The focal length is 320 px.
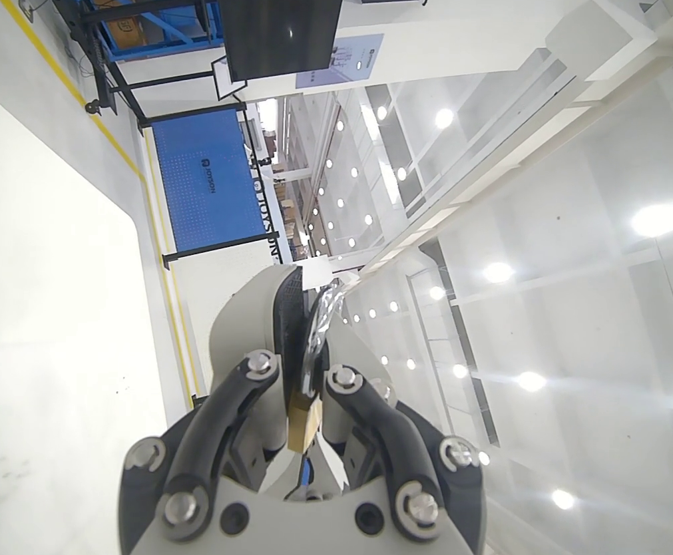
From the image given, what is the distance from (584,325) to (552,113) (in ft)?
12.635

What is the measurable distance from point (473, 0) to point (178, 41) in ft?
8.853

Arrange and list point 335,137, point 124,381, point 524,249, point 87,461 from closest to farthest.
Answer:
point 87,461, point 124,381, point 524,249, point 335,137

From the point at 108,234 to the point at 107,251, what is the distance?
3.6 centimetres

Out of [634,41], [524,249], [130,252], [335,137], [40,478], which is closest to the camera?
[40,478]

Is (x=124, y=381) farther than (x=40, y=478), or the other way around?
(x=124, y=381)

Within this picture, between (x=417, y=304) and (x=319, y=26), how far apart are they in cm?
813.0

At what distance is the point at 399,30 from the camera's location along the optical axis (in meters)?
2.992

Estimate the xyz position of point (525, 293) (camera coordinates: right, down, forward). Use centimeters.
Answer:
(407.4, 34.3, 710.4)

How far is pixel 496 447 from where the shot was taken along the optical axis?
8.096m

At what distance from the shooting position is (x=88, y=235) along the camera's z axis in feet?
1.420

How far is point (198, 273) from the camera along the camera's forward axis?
3038 mm

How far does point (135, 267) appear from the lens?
1.927 ft

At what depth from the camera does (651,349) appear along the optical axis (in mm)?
5270

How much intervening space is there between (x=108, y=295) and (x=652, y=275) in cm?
713.8

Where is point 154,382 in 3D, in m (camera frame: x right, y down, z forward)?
(-0.351, 0.201, 0.570)

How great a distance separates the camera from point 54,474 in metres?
0.263

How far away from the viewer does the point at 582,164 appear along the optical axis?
226.87 inches

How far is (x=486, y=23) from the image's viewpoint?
316.4 cm

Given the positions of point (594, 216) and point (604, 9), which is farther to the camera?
point (594, 216)

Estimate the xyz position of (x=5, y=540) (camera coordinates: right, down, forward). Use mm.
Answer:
(-257, 204, 191)

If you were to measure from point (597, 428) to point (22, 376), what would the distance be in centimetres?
839.4

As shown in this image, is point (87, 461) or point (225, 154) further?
point (225, 154)
